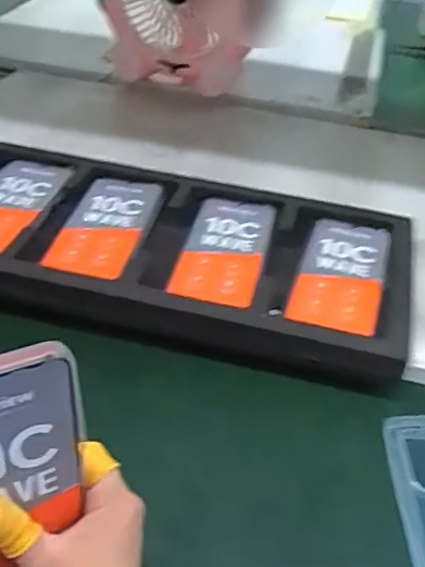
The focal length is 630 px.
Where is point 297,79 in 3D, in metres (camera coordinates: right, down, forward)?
(0.137, -0.326, 1.014)

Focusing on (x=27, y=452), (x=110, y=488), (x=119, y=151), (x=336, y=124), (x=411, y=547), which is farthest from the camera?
(x=336, y=124)

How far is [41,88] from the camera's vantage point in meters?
0.941

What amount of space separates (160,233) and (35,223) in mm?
119

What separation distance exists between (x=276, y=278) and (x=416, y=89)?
2.790ft

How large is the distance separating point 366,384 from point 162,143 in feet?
1.495

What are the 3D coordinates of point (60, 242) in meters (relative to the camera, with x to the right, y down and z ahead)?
(-0.141, -0.038, 0.587)

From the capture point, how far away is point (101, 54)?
1009 millimetres

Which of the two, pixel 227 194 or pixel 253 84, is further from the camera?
pixel 253 84

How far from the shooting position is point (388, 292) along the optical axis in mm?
575

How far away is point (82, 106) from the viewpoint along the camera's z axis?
88.4cm

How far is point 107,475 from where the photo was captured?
337 millimetres

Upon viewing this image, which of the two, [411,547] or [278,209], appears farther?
[278,209]

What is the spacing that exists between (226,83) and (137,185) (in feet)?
1.103

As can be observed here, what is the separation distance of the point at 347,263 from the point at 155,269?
18.3 centimetres

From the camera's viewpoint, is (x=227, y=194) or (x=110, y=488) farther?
(x=227, y=194)

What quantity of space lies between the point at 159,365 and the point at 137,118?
44.8cm

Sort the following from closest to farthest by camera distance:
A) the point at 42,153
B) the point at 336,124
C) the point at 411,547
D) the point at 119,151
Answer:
the point at 411,547, the point at 42,153, the point at 119,151, the point at 336,124

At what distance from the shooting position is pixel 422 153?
2.811 ft

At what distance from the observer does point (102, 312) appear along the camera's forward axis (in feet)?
1.758

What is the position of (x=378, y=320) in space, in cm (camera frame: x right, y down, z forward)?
(14.3, 3.2, 53.4)

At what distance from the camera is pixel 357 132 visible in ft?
2.940

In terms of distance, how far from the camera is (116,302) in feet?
1.733
